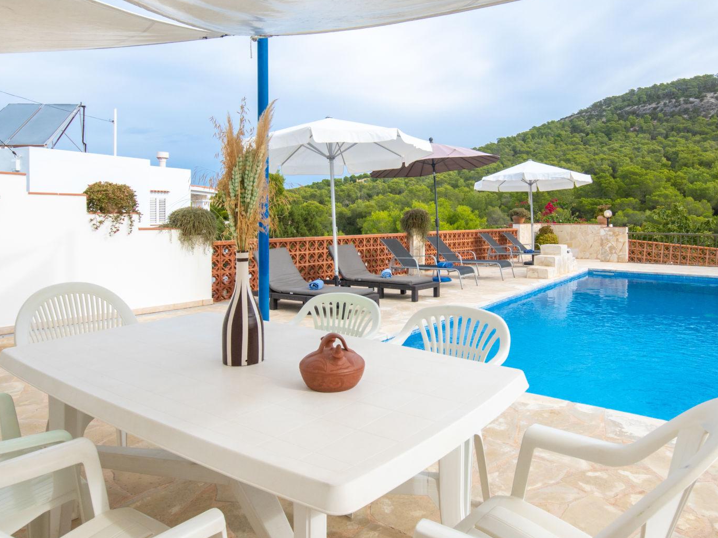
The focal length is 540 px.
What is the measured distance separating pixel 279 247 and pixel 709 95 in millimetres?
22259

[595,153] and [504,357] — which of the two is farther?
[595,153]

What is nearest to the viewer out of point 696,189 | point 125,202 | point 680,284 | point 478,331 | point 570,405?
point 478,331

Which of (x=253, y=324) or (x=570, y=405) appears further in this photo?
(x=570, y=405)

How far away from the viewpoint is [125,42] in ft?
13.3

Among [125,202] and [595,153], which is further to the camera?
[595,153]

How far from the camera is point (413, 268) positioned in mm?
9029

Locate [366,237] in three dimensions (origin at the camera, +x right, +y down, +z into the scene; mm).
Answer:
(167, -608, 10035)

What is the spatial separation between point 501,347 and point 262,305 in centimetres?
317

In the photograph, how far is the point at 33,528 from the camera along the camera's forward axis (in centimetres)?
188

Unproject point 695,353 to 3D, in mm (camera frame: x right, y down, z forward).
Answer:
(3429, 859, 5339)

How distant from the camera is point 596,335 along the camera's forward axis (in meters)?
6.20

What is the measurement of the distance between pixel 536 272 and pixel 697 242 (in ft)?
20.7

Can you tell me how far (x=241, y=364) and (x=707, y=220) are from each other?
63.7ft

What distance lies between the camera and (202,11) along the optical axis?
11.2ft

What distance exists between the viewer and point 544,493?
2.29 m

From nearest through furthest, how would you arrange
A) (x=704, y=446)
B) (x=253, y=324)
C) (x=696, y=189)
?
1. (x=704, y=446)
2. (x=253, y=324)
3. (x=696, y=189)

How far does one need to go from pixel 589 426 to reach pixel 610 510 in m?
0.93

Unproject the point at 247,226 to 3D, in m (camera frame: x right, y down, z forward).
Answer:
(-0.37, -0.15, 1.85)

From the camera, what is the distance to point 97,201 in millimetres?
6778

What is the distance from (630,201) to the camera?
1927cm

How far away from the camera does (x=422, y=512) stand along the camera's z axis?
223 centimetres

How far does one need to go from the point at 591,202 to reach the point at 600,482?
19.5m
